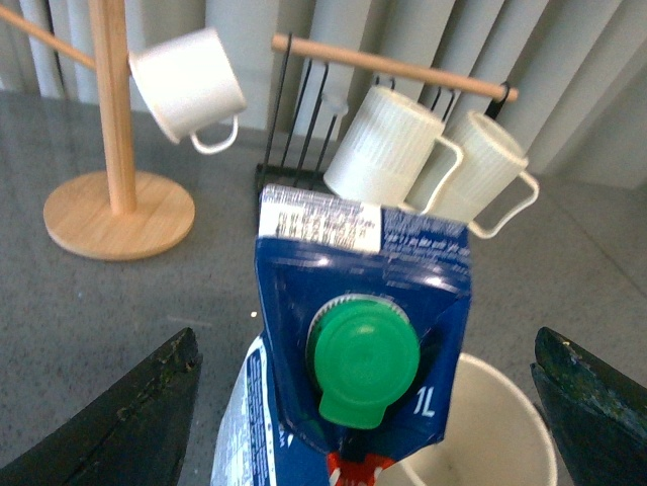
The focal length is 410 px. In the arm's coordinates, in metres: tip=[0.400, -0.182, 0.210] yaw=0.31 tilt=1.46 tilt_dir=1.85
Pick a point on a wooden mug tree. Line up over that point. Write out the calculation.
Wooden mug tree: pixel (116, 193)
Going straight down, the gripper lands at: (358, 334)
Offset right in the image ≈ -0.159 m
Offset up in the image ≈ 0.245 m
Image right, in the arm's axes = (cos(yaw), sin(yaw)) = (cos(0.31), sin(0.31)) = (0.952, 0.305)
Image up, in the arm's axes = (-sin(yaw), cos(yaw)) = (-0.305, 0.952)
Move = offset right * image right + offset up * image up = -0.159 * (0.952, 0.305) + 0.245 * (-0.305, 0.952) = (-0.226, 0.185) m
Goal = tip + move = (0.400, -0.182) + (-0.226, 0.185) = (0.174, 0.003) m
Length of the move = sqrt((-0.226)^2 + 0.185^2) = 0.292 m
Lined up to begin with (within 0.02 m)? 0.292 >= 0.02, so no
